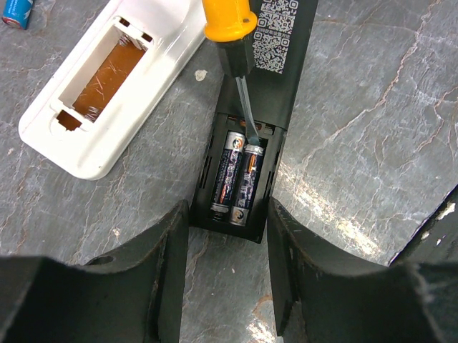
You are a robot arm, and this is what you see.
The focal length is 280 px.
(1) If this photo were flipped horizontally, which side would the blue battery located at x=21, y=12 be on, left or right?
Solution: Right.
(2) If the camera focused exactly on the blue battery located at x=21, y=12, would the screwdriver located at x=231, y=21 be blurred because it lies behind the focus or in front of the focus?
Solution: In front of the focus.
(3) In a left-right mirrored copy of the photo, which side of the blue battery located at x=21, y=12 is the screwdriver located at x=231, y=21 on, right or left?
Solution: Left.
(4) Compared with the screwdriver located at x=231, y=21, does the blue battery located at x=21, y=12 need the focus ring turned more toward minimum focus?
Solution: No.
